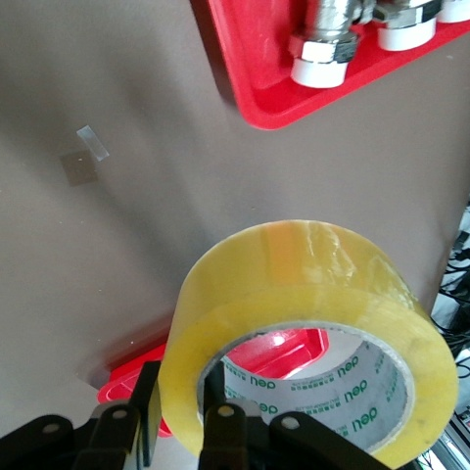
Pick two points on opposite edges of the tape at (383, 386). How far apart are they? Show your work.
Real size ≈ 9.4 cm
Opposite edges: (171, 331), (448, 351)
Size in the image = √((448 − 171)² + (351 − 331)²) = 278 px
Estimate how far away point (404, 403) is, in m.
0.143
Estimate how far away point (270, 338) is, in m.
0.662
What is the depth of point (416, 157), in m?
0.469
